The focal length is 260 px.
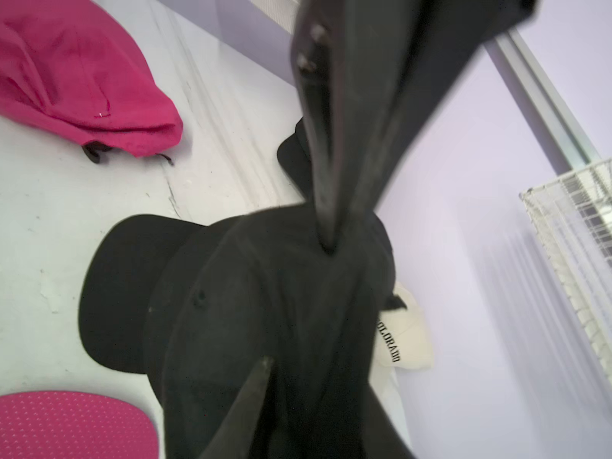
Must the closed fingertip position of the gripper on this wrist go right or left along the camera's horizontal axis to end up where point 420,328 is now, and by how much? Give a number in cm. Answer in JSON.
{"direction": "right", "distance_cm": 20.7}

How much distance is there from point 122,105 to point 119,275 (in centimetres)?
20.6

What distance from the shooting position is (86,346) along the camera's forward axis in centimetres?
24.7

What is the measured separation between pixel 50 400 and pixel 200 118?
1.258ft

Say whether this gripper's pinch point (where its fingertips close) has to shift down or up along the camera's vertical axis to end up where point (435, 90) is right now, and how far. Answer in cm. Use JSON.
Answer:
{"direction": "up", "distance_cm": 8.3}

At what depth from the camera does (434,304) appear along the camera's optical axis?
0.522 m

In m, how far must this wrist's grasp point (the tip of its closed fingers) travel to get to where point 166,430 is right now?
0.067

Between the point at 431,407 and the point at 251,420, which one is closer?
the point at 251,420

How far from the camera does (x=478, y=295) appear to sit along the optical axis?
1.542 feet

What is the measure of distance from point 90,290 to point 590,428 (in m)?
0.632

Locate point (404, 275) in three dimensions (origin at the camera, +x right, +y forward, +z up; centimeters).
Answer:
(22.0, 57.9, -9.6)

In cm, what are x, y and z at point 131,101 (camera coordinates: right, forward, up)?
(-22.8, 33.2, 15.7)

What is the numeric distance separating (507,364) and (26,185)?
2.246 feet

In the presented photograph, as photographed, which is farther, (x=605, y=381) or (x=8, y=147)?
(x=605, y=381)

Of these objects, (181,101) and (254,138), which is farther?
(254,138)

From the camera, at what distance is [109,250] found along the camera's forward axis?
0.278 metres

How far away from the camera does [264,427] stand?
7.4 cm

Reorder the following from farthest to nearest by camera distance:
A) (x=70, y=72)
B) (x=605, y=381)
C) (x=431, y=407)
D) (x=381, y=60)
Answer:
(x=431, y=407)
(x=605, y=381)
(x=70, y=72)
(x=381, y=60)

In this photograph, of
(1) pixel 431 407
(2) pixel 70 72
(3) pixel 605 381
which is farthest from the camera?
(1) pixel 431 407

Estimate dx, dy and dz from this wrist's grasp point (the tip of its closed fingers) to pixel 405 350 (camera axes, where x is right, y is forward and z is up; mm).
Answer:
(179, 370, -152)

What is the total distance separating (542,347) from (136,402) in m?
0.549

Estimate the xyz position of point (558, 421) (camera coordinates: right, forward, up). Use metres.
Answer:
(0.360, 0.374, -0.254)

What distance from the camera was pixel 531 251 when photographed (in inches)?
16.57

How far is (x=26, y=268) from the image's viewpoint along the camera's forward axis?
0.244m

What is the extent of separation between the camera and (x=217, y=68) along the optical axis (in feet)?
1.664

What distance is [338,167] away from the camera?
76mm

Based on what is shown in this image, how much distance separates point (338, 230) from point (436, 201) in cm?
53.9
